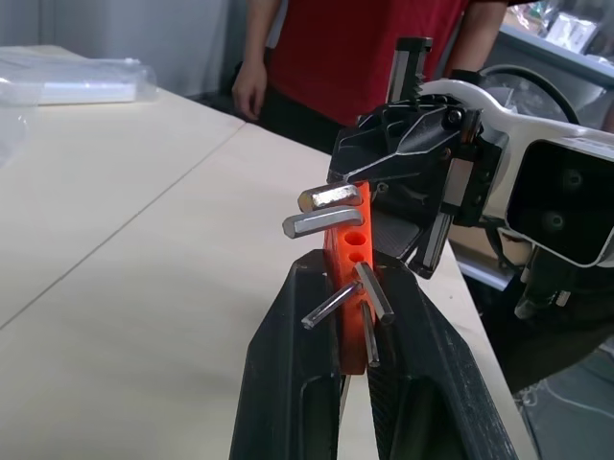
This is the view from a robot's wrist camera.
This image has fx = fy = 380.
(1) How much distance lies between point (97, 286) and point (409, 148), point to point, in m?
Solution: 0.257m.
(2) Which of these is closer to the viewer: point (378, 410) or point (256, 44)?
Solution: Point (378, 410).
(3) How far from point (242, 71) is point (403, 224), in m?
Solution: 0.741m.
